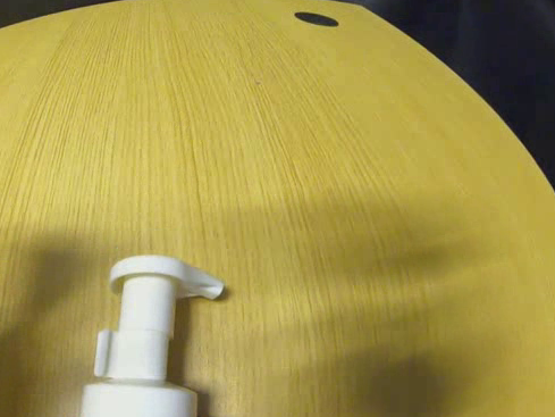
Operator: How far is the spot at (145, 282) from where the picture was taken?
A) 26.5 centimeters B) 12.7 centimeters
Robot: B
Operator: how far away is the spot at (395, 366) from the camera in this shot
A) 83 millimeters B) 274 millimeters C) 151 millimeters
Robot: C
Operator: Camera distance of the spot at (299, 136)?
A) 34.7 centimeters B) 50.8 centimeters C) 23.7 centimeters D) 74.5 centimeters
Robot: C
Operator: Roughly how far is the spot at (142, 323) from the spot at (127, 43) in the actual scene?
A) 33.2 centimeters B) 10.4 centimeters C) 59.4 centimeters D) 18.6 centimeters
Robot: A
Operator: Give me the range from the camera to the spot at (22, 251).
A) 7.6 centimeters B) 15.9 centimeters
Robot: B
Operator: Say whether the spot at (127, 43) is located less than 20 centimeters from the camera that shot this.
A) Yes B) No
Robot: B
